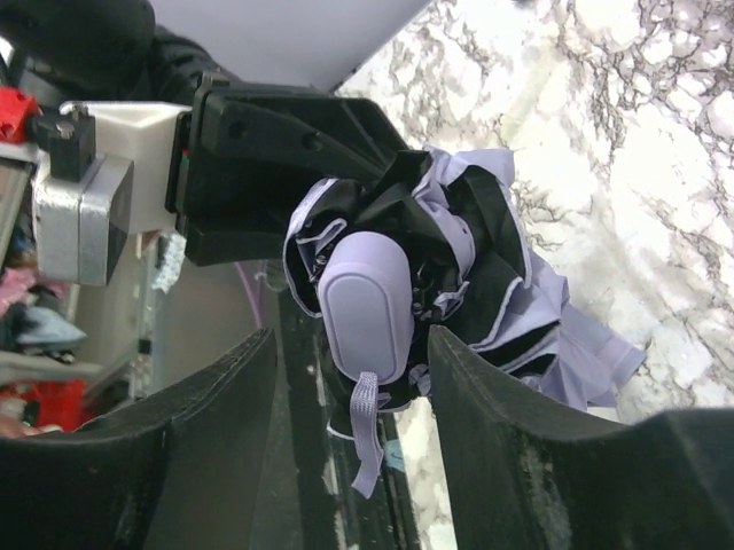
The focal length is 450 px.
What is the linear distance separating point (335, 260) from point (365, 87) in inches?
22.87

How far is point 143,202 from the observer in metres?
0.198

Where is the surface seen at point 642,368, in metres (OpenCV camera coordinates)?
(0.203, 0.068, 0.332)

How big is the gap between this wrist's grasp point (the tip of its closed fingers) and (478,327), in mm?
46

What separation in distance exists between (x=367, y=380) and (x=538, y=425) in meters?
0.094

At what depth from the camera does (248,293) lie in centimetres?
70.5

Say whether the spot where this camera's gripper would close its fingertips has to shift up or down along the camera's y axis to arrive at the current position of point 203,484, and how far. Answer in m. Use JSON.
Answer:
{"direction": "down", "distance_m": 0.019}

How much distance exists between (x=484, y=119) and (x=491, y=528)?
487 mm

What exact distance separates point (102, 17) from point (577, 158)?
0.377m

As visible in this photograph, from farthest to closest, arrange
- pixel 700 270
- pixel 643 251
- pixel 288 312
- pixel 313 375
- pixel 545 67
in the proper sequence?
1. pixel 288 312
2. pixel 313 375
3. pixel 545 67
4. pixel 643 251
5. pixel 700 270

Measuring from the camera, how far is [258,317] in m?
0.665

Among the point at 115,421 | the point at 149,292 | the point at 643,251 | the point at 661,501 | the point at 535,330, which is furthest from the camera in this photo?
the point at 149,292

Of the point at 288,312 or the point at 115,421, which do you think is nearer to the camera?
the point at 115,421

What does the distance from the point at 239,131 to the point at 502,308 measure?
0.406 feet

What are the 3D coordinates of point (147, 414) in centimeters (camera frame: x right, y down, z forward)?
(-3.9, 2.4, 7.8)

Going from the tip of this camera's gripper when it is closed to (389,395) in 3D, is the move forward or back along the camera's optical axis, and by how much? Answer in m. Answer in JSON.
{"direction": "forward", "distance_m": 0.028}

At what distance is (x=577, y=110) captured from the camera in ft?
1.396

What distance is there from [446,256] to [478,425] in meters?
0.096

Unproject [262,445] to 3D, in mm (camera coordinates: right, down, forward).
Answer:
(-30, 47, 126)

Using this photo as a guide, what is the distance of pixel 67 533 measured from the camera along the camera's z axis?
0.172ft

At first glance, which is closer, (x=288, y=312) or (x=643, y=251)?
(x=643, y=251)

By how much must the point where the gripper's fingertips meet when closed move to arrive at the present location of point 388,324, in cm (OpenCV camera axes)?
(1.2, -0.4, 0.0)

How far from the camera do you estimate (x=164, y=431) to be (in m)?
0.070

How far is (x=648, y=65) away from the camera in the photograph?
0.393m

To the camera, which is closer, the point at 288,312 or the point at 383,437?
the point at 383,437

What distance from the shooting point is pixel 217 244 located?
211mm

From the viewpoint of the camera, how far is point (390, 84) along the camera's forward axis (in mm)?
624
